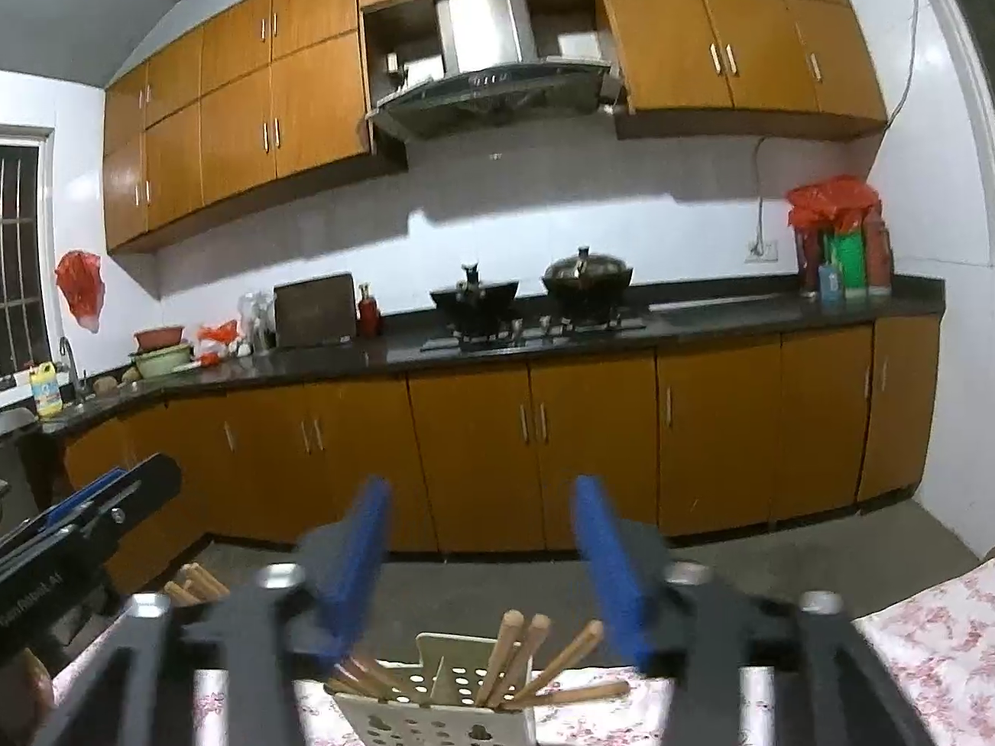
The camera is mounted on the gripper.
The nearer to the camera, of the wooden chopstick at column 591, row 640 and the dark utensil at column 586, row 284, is the wooden chopstick.
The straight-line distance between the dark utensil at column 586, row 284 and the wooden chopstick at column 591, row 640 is 55.0 inches.
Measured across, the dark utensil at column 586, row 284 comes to 10.9 inches.
